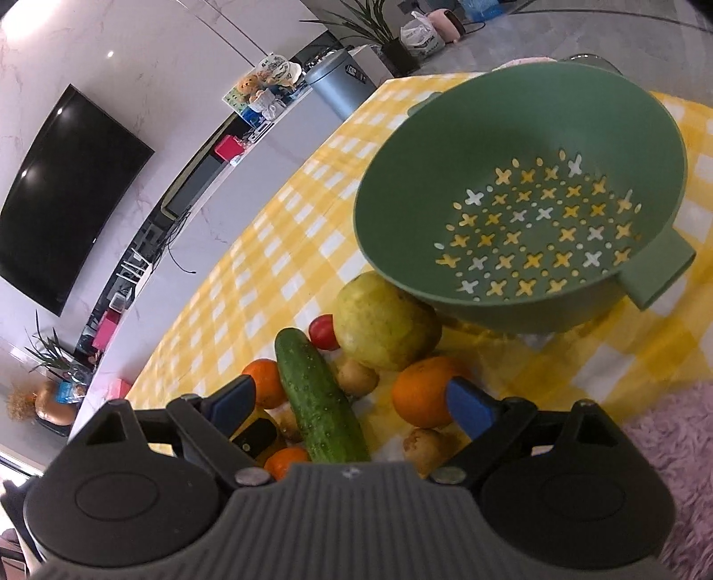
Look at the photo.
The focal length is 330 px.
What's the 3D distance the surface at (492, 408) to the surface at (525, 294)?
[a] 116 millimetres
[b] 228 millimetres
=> [a] 116 millimetres
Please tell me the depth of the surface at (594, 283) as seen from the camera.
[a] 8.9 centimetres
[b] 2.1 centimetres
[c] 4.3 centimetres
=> [a] 8.9 centimetres
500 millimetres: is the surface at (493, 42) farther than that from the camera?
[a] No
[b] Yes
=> [b] Yes
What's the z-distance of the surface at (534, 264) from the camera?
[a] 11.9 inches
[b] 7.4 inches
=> [b] 7.4 inches
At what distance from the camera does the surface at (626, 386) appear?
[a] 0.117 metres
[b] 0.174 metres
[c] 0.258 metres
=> [a] 0.117 metres
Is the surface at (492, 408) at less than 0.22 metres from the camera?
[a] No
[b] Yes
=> [b] Yes
